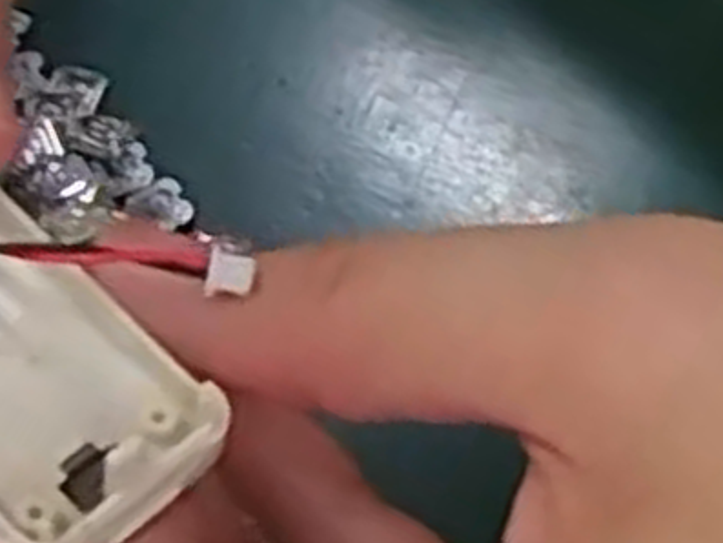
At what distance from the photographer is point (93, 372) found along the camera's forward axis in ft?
0.48

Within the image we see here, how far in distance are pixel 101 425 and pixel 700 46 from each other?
223 millimetres

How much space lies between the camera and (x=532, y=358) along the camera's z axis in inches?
5.07

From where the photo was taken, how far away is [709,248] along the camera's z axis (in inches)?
4.94

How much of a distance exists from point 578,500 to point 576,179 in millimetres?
209

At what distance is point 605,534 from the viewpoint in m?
0.12

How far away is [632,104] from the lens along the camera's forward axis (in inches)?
12.82

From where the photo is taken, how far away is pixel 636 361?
12.2 centimetres

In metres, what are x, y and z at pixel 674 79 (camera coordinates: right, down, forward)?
(0.073, -0.044, 0.328)

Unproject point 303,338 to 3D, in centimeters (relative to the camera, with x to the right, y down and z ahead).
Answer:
(-0.5, 0.7, 13.9)

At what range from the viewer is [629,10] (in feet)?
1.07

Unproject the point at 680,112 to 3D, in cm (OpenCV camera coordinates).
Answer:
(7.4, -3.7, 32.8)

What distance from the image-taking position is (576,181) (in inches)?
12.75

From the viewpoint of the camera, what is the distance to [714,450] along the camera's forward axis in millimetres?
117
